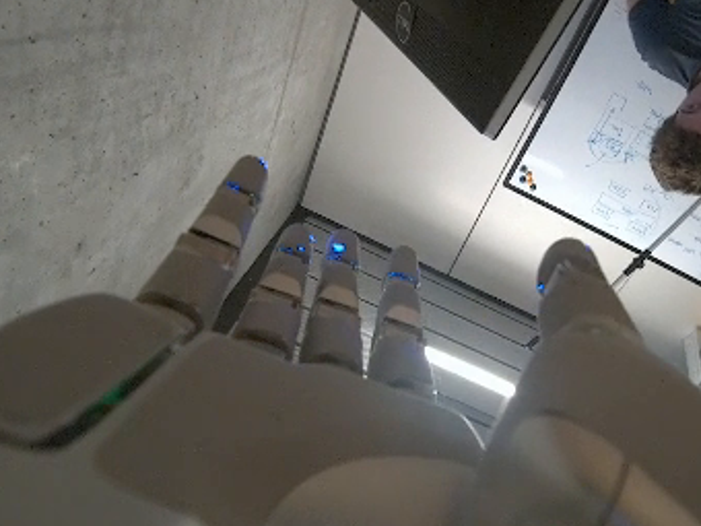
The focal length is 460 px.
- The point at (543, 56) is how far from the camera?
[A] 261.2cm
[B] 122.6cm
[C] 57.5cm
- C
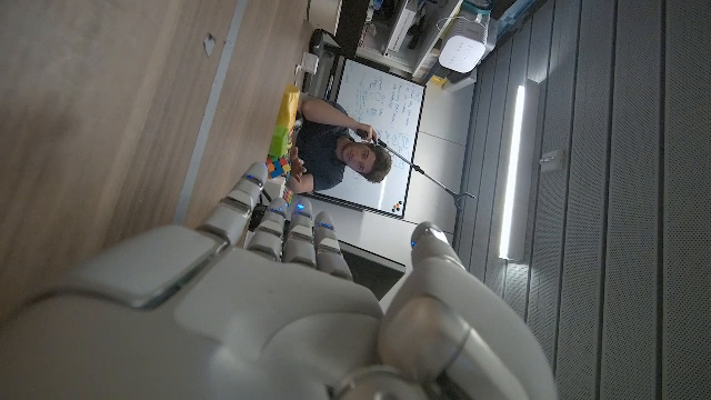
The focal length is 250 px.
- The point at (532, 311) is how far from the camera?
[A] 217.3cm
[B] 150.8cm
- B
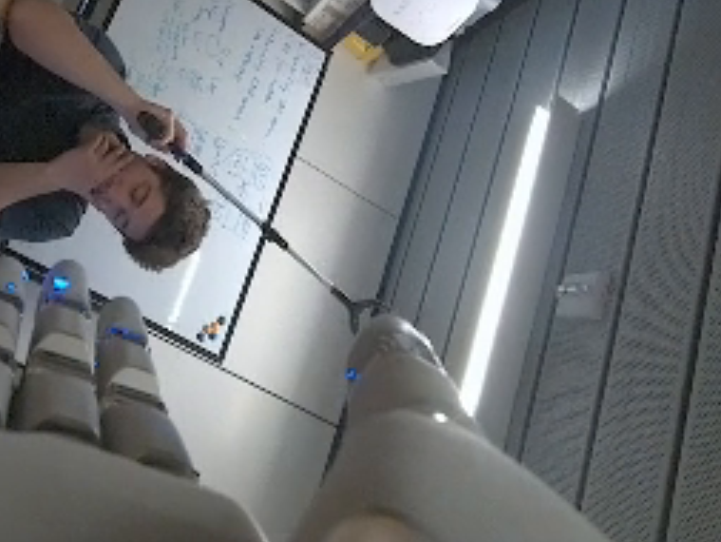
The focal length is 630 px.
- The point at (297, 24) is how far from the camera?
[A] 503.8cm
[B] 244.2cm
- B
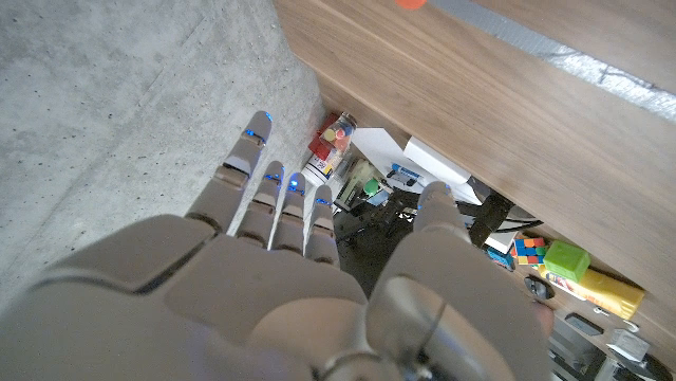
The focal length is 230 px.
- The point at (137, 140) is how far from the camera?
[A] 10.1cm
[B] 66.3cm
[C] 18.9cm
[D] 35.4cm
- D
